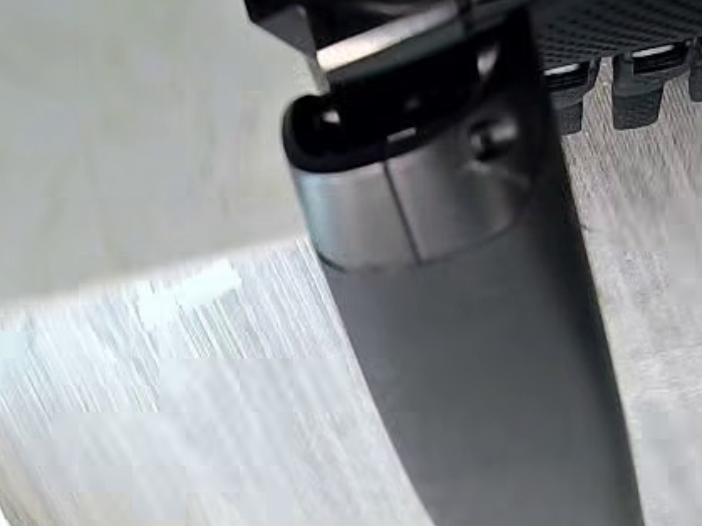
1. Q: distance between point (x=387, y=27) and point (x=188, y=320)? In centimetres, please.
84.2 centimeters
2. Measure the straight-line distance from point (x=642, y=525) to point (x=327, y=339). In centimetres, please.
69.2 centimeters
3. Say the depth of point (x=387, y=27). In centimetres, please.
5.0 centimeters
